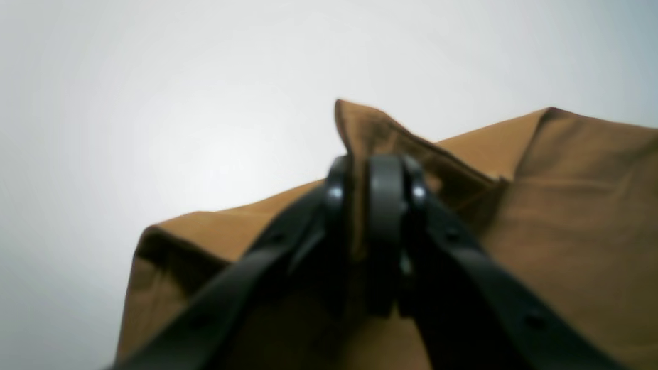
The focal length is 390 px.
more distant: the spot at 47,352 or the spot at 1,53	the spot at 1,53
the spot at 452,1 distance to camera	31.1 cm
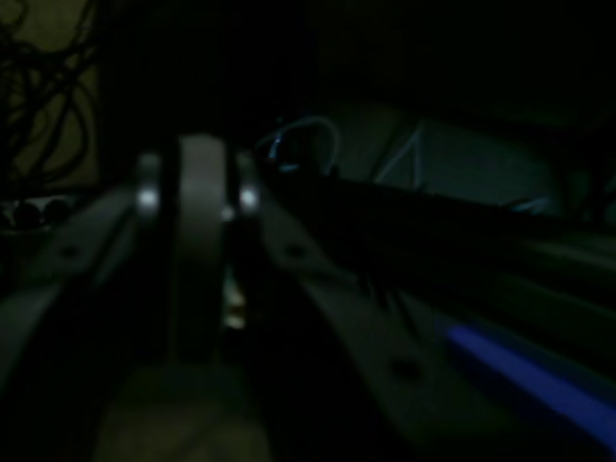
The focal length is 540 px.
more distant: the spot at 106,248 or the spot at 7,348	the spot at 106,248
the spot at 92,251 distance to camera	8.0 cm
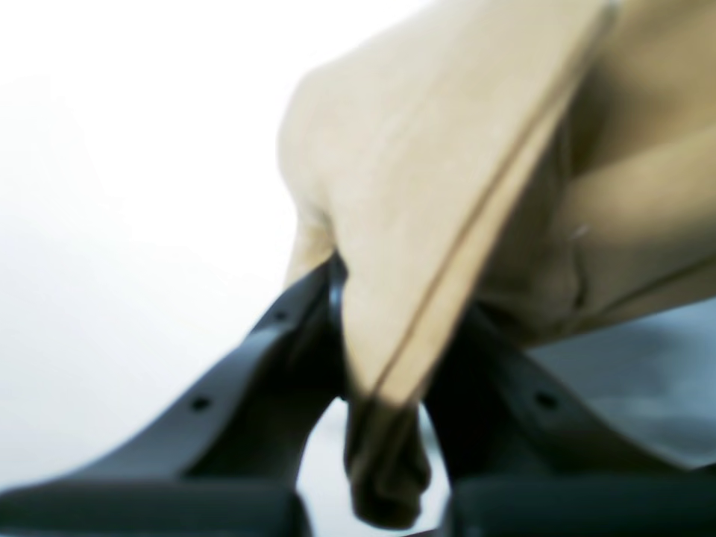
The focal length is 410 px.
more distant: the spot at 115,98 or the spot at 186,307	the spot at 186,307
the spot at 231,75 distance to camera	12.7 cm
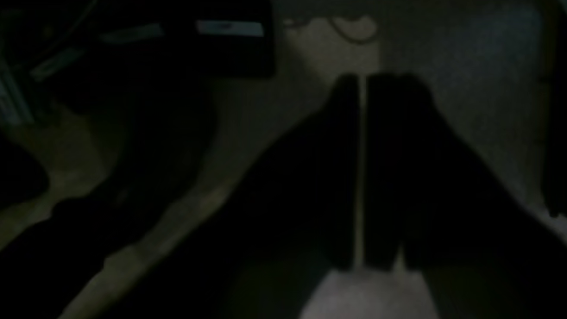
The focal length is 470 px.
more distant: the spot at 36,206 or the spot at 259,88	the spot at 36,206
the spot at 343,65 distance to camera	55.9 cm
